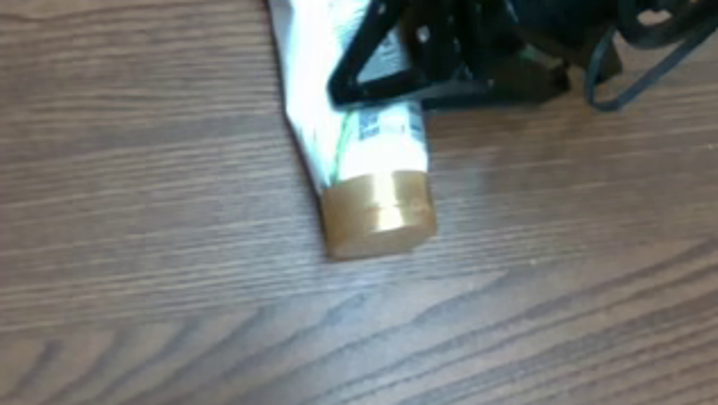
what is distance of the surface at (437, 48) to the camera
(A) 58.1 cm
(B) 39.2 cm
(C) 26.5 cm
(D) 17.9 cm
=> (C) 26.5 cm
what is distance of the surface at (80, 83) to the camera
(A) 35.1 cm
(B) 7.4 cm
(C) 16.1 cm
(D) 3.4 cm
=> (A) 35.1 cm
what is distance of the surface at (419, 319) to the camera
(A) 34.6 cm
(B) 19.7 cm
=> (A) 34.6 cm
